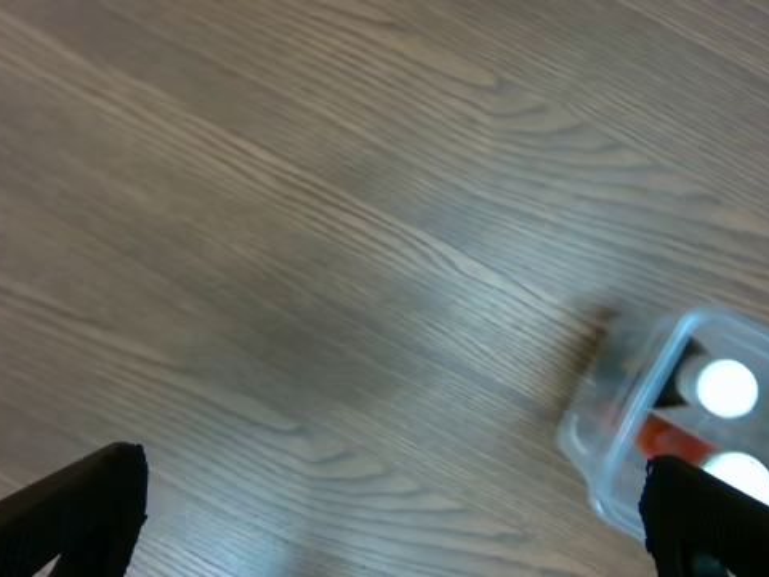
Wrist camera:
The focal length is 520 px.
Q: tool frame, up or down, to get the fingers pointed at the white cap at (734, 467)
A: down
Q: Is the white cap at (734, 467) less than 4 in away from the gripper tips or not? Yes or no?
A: no
